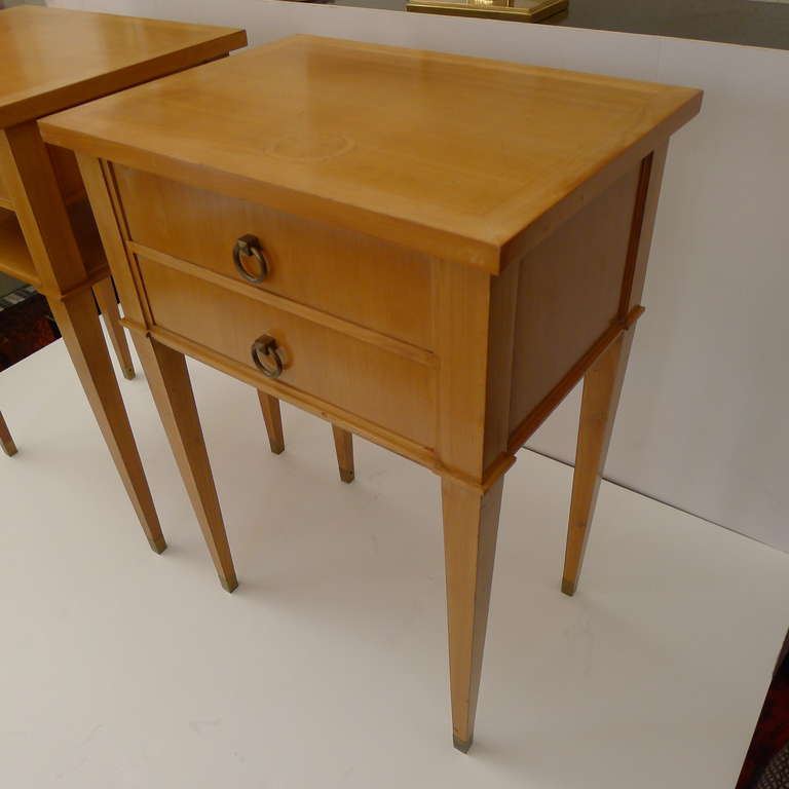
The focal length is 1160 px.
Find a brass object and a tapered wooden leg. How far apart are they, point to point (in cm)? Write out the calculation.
Brass object: at (250, 252), depth ≈ 112.3 cm
Tapered wooden leg: at (467, 592), depth ≈ 123.4 cm
Gap across the image ≈ 41.0 cm
Depth gap = 123.4 - 112.3 = 11.1 cm
Straight-line distance = √(gap across the image² + depth gap²) = √(41.0² + 11.1²) = 42.5 cm
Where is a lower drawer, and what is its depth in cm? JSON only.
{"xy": [301, 347], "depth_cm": 117.6}
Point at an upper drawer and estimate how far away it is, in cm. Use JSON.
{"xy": [288, 252], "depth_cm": 110.4}
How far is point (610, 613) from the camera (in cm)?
157.9
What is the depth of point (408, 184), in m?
1.022
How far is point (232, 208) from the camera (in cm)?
112.1
